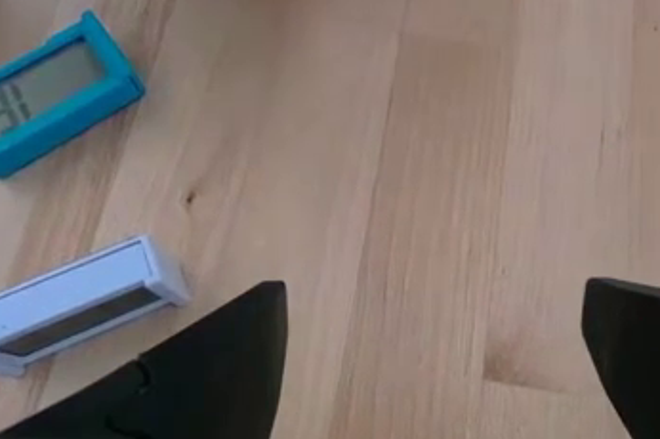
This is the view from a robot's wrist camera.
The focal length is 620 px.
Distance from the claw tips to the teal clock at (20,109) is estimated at 18.9 centimeters.
